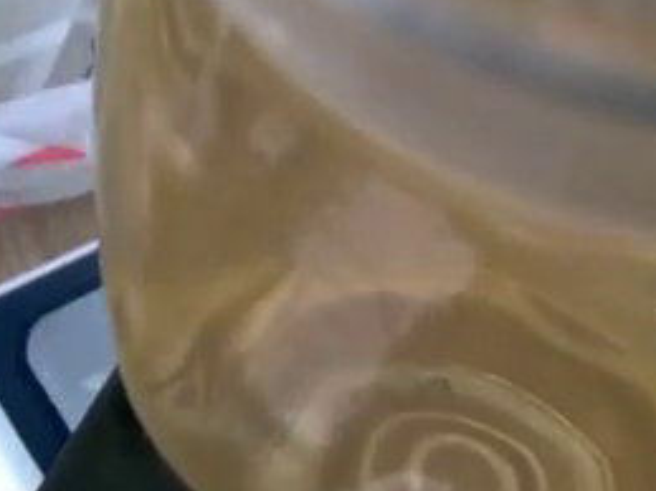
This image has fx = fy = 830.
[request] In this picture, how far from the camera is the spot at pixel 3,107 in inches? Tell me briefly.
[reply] 9.8 in, roughly.
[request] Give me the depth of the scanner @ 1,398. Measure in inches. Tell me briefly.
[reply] It's about 8.5 in away.
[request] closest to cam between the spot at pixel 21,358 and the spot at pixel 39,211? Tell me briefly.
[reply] The spot at pixel 21,358 is closer to the camera.
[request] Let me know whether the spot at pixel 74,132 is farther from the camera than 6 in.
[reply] Yes
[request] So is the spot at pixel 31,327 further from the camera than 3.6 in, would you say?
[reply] Yes
